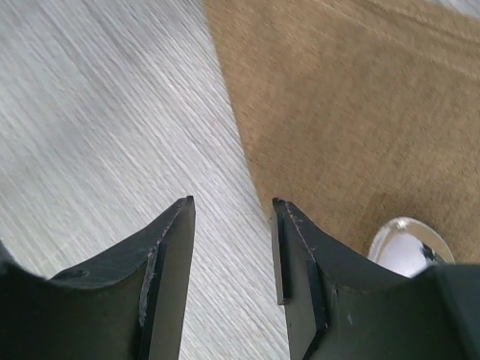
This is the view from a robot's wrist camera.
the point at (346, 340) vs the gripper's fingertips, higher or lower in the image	lower
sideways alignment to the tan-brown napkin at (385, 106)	7.8 centimeters right
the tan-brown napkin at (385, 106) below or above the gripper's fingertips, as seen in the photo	above
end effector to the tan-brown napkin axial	6.8 centimeters
